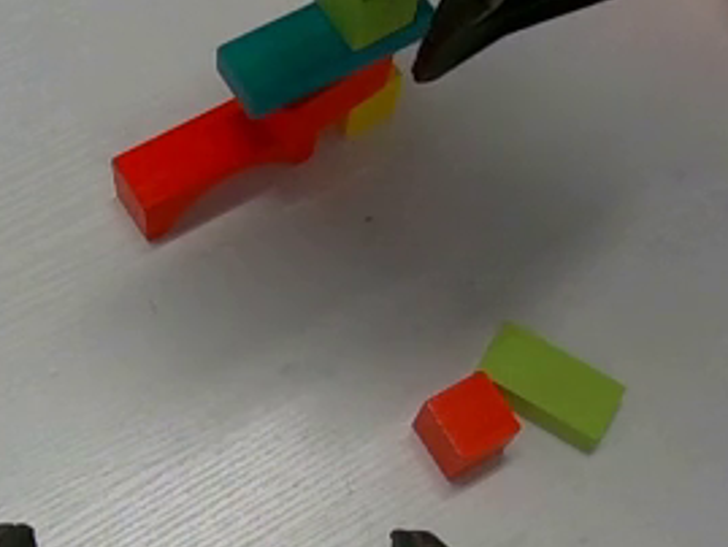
Q1. An arrow in the image starts at the lime green bar at (x=553, y=383) and ends at the yellow block at (x=374, y=104). Ignoring vertical movement, which way does it point, left or right?
A1. left

Q2. In image coordinates where x increases rightward, what sign, negative or positive, does the horizontal displacement from the lime green bar at (x=553, y=383) to the yellow block at (x=374, y=104) have?
A2. negative

